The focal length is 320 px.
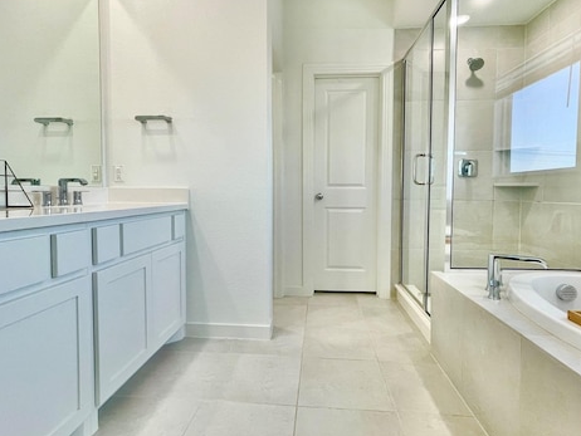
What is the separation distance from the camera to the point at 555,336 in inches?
40.5

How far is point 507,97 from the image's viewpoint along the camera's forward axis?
2.42m

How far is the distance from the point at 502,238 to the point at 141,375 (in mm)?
2582

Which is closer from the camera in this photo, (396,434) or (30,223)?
(30,223)

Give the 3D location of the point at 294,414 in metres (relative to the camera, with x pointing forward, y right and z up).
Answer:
(1.37, 0.02, -0.82)

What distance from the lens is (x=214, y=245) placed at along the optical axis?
80.8 inches

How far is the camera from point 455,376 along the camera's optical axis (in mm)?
1542

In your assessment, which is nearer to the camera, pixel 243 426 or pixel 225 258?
pixel 243 426

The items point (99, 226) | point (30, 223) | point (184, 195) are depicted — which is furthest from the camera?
point (184, 195)

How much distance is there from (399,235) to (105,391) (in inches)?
93.8

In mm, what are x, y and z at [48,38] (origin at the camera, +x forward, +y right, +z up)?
(1680, -1259, 942)

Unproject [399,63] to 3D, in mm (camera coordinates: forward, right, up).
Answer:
(2727, 952, 1350)

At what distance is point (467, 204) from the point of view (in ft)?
7.63

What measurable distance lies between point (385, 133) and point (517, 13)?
1.19 metres

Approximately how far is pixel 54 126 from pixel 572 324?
2420mm

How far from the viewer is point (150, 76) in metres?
2.02

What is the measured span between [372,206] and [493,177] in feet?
3.20

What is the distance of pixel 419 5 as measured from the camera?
2.37 metres

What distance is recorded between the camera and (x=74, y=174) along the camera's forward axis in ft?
6.13

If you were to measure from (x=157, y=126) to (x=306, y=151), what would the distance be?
1.28 meters

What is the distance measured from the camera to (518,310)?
4.13 ft

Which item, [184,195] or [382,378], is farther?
[184,195]

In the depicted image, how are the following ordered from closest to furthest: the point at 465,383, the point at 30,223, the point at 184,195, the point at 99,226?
the point at 30,223 < the point at 99,226 < the point at 465,383 < the point at 184,195
